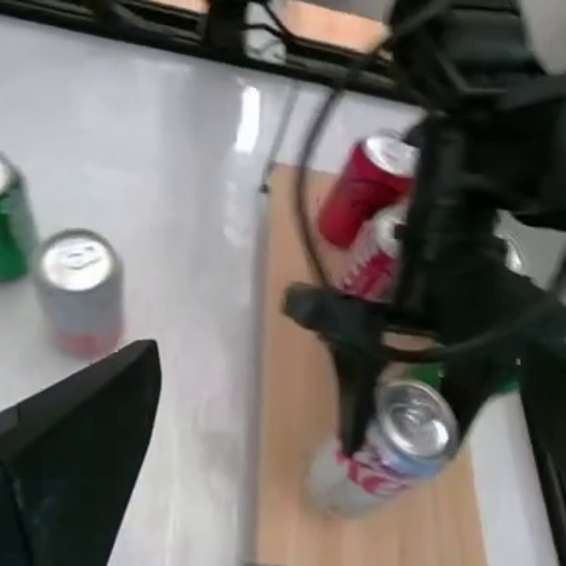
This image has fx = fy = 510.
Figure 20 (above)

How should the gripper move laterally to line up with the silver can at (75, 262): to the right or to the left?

left

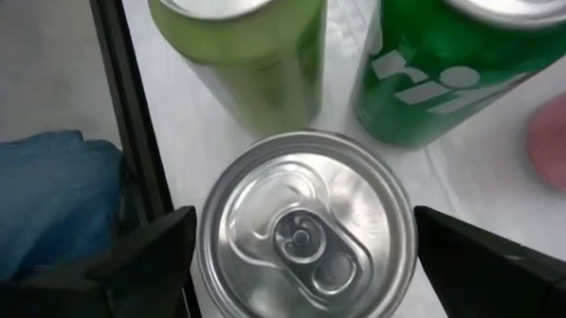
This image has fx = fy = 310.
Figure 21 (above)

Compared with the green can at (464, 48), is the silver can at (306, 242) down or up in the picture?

down

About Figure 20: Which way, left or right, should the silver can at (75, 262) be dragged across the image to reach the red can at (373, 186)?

right

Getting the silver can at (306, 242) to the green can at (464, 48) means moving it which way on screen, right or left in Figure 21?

right

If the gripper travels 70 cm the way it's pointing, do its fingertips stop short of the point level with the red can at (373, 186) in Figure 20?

no

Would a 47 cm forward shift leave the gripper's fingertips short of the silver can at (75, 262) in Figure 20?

no

